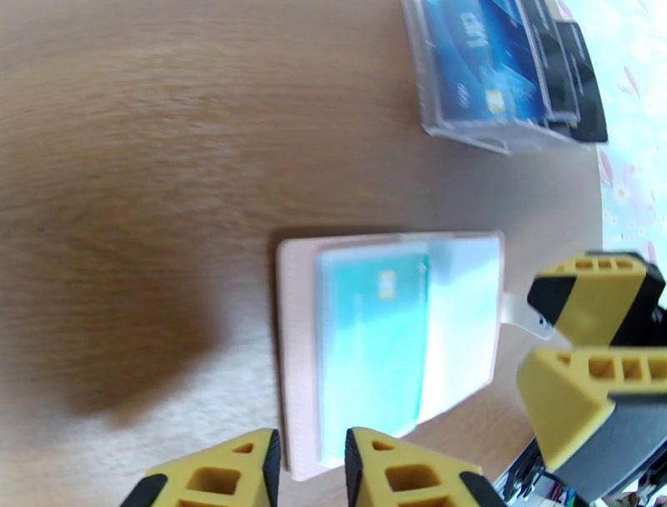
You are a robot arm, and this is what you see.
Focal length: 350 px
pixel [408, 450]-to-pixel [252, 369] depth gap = 50 millimetres
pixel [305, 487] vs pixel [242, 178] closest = pixel [305, 487]
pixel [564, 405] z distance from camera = 77 millimetres
